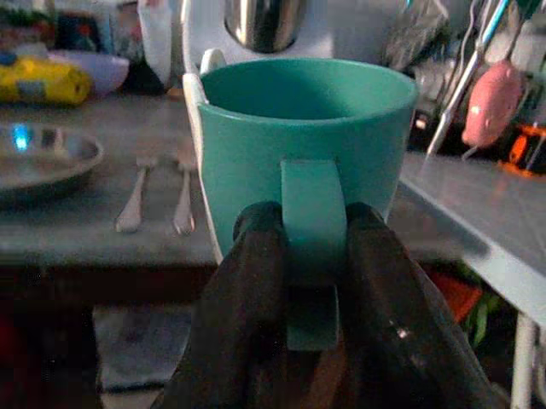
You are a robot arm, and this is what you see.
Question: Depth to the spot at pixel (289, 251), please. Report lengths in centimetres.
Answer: about 7.5 centimetres

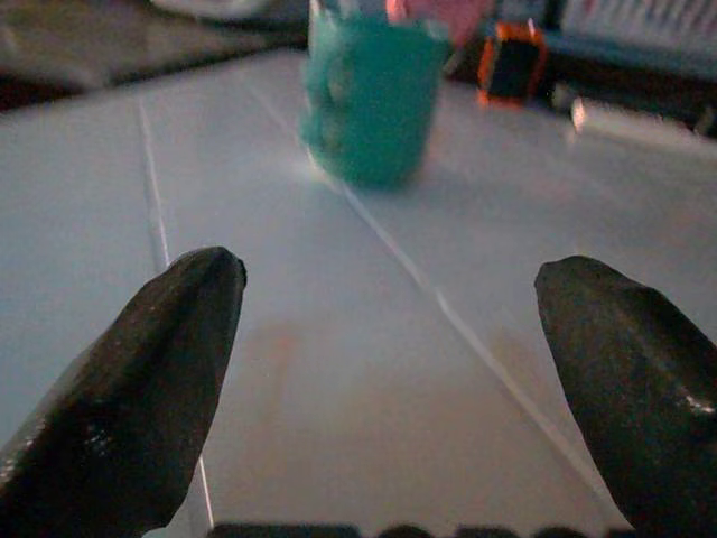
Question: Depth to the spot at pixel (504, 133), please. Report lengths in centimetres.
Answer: about 43.9 centimetres

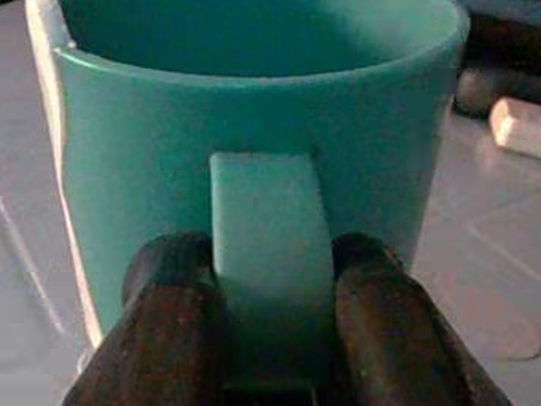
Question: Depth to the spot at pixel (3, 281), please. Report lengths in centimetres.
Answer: about 20.5 centimetres

